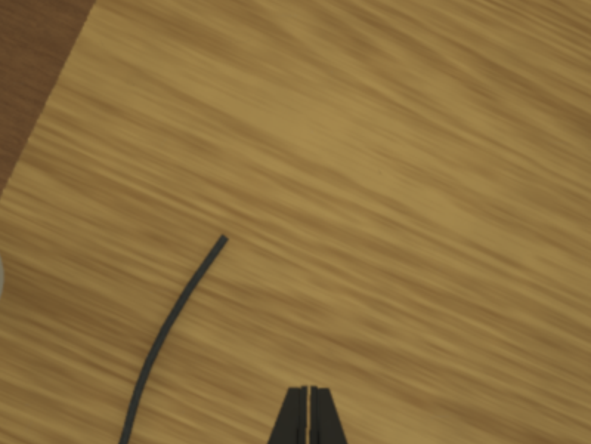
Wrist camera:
**Question:** How much deeper does the spot at column 25, row 25 sit in the image than the spot at column 73, row 274?
A: 10 cm
B: 46 cm
C: 98 cm
D: 22 cm
**Answer:** C

**Question:** Next, the distance between the spot at column 123, row 301 and the spot at column 294, row 333.
A: 12 cm
B: 17 cm
**Answer:** A

**Question:** The spot at column 277, row 79 is how far from the camera?
A: 37 cm
B: 17 cm
**Answer:** A

**Question:** Give the depth of the spot at column 123, row 301 relative to the camera.
A: 66 cm
B: 35 cm
**Answer:** B

**Question:** Say whether the spot at column 219, row 267 is located less than 10 cm from the camera that shot this.
A: No
B: Yes
**Answer:** A

**Question:** Let me know the depth of the spot at column 294, row 333.
A: 71 cm
B: 35 cm
**Answer:** B

**Question:** Could you estimate how far the spot at column 486, row 83 is from the camera?
A: 65 cm
B: 116 cm
C: 37 cm
D: 21 cm
**Answer:** C

